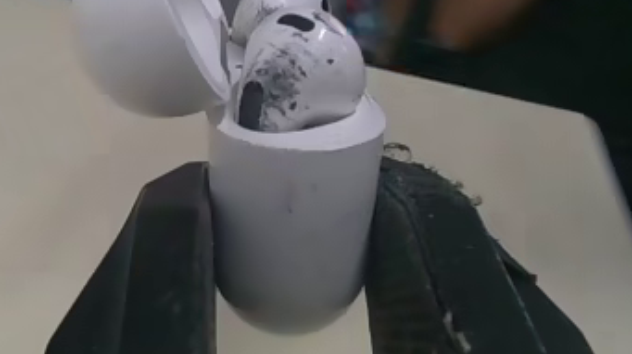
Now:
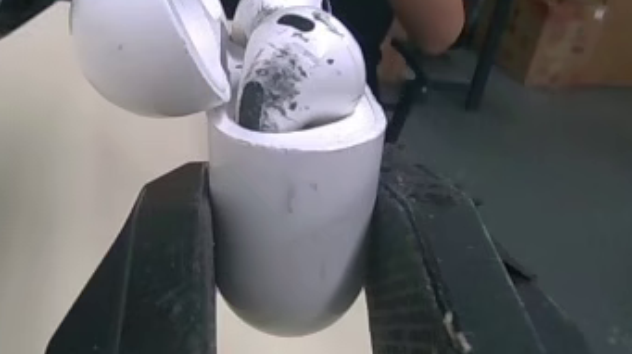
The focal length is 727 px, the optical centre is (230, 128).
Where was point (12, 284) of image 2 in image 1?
hidden
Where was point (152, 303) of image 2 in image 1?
on the gripper
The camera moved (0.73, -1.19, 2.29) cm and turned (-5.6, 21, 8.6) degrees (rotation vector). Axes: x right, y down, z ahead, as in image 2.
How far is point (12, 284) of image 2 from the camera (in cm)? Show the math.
Match in image 1: hidden, so can't triangulate
Estimated depth ≈ 26.7 cm
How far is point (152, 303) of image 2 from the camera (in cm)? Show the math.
Match in image 1: it moves with the camera, so can't triangulate
Estimated depth ≈ 6.7 cm
